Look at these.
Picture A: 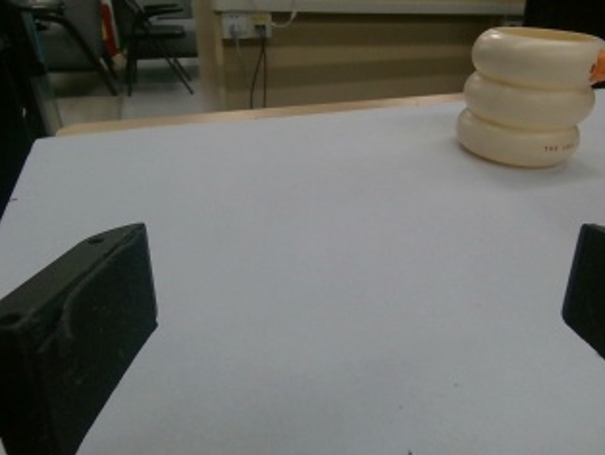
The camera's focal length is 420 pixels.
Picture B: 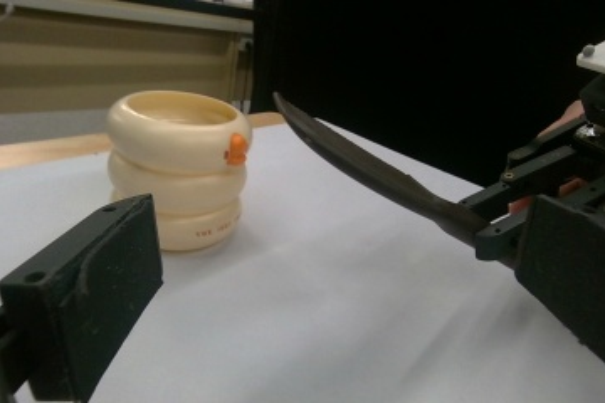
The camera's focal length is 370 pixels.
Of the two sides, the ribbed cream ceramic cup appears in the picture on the left.
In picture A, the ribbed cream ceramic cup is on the right.
